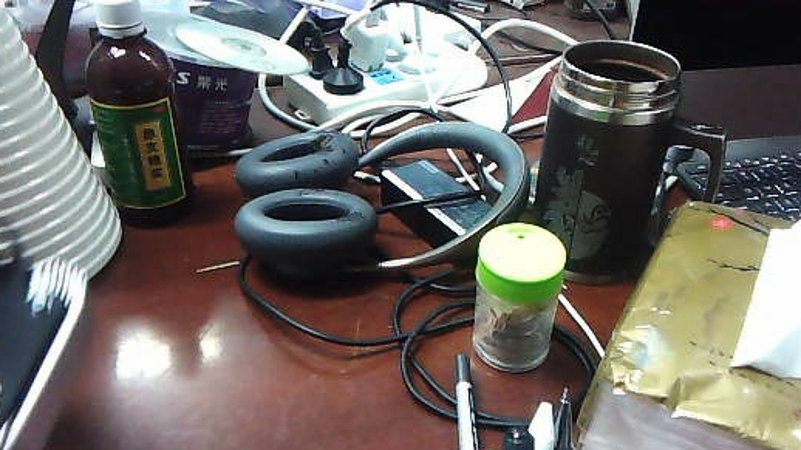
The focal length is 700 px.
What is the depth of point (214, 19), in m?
0.843
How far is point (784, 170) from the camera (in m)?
0.611
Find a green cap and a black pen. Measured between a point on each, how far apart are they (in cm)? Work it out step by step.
Green cap: pixel (521, 257), depth ≈ 40.3 cm
Black pen: pixel (464, 381), depth ≈ 40.5 cm
Difference across the image ≈ 7.9 cm
Depth difference = 40.5 - 40.3 = 0.2 cm
Straight-line distance = √(difference across the image² + depth difference²) = √(7.9² + 0.2²) = 7.9 cm
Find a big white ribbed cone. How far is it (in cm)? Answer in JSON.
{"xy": [3, 161], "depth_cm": 43.6}
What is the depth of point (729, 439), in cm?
29.7
